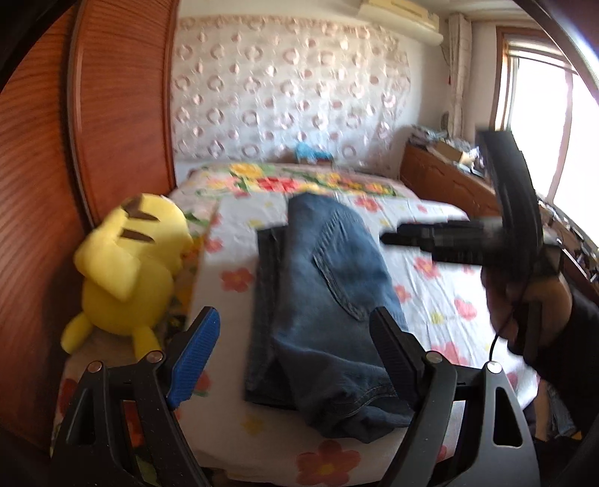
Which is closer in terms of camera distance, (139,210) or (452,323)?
(452,323)

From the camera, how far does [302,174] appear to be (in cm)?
134.9

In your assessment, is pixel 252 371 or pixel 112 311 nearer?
pixel 252 371

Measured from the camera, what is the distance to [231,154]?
1925 millimetres

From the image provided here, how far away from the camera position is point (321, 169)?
1.469 metres

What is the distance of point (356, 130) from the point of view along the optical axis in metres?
1.866

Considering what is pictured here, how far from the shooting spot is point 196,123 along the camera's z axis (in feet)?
5.534

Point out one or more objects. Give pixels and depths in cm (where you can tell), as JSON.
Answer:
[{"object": "flowered blanket", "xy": [300, 184], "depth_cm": 122.6}, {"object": "bed", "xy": [431, 300], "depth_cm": 26.8}, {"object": "wooden doors", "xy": [112, 112]}, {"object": "jeans", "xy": [322, 300]}, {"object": "yellow plush", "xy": [131, 270], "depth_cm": 35.9}]

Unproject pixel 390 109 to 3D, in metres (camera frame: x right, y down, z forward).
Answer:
(0.903, -1.325, 1.732)

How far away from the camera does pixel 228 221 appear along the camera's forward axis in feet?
1.214

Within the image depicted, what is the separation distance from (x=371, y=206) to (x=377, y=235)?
0.370ft

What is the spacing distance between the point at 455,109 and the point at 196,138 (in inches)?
94.40

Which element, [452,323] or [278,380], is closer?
[278,380]

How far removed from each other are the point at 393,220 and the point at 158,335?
549mm

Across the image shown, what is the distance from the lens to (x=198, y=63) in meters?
1.326

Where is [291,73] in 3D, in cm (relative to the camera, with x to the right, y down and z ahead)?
(-1.4, -148.5, 151.9)

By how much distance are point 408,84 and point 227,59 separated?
5.428ft

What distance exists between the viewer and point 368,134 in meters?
1.883
